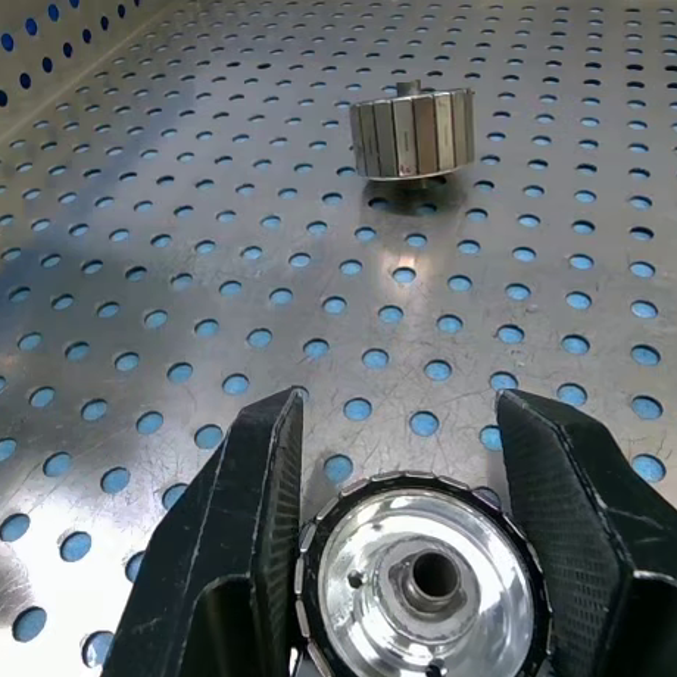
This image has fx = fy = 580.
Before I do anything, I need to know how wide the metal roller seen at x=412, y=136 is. 3.5 centimetres
